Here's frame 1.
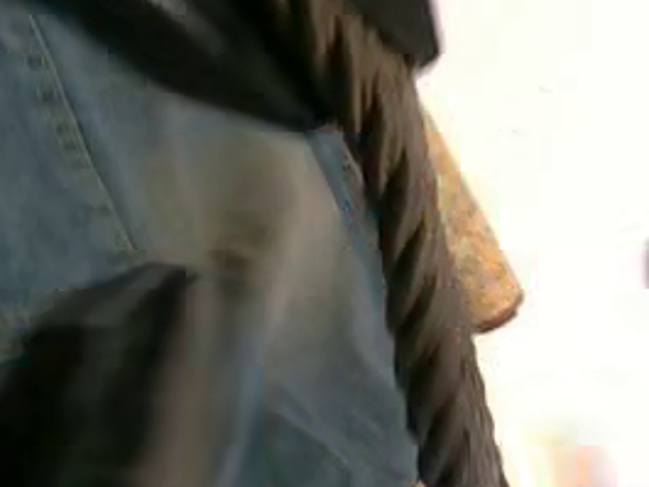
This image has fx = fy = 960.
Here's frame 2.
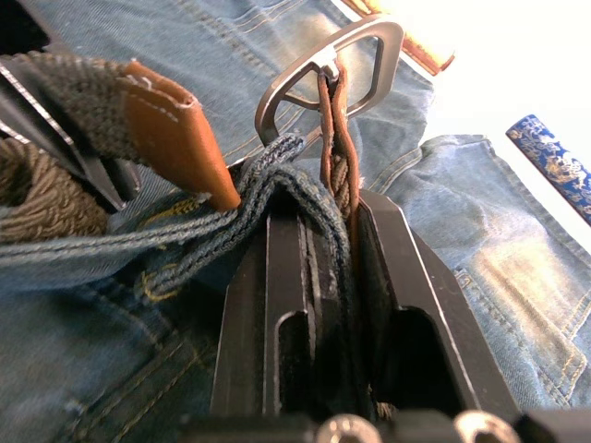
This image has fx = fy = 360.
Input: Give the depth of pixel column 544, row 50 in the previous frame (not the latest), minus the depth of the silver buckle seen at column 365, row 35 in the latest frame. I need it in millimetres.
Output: 660
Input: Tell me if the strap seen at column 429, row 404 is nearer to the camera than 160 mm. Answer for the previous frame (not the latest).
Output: Yes.
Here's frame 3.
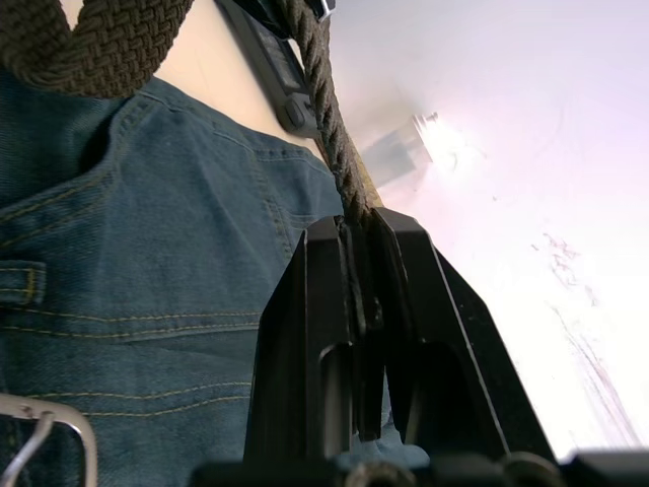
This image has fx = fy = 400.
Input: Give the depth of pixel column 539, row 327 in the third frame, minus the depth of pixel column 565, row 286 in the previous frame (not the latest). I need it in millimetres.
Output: 431
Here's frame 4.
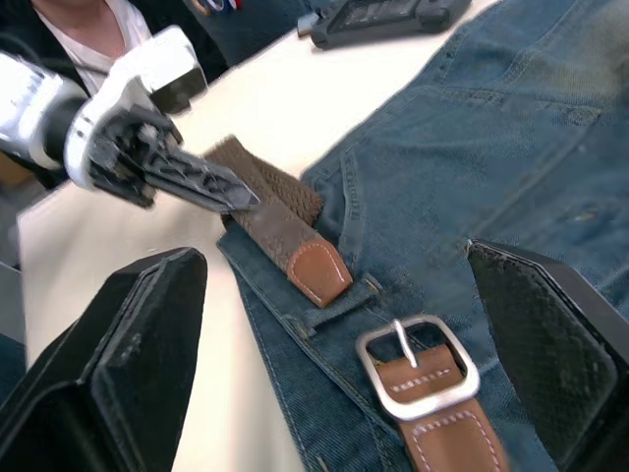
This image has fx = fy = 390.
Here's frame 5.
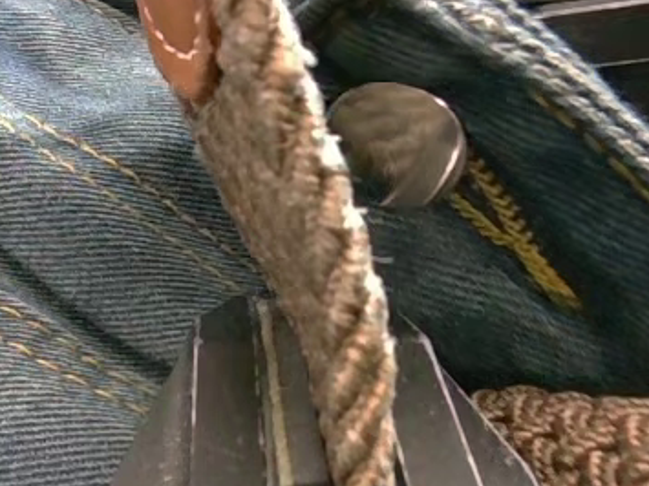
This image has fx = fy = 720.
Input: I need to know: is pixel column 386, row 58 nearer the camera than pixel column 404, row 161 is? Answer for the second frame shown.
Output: Yes.
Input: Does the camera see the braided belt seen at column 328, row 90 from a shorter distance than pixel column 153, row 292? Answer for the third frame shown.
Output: Yes.
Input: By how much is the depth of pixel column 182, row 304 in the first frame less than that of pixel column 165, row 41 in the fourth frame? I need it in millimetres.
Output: 166
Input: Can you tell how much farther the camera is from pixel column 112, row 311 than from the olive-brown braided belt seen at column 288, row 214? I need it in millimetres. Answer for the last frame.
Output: 31
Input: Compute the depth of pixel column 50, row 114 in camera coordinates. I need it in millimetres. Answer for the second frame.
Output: 77
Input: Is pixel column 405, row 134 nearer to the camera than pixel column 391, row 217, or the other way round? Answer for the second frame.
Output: pixel column 391, row 217
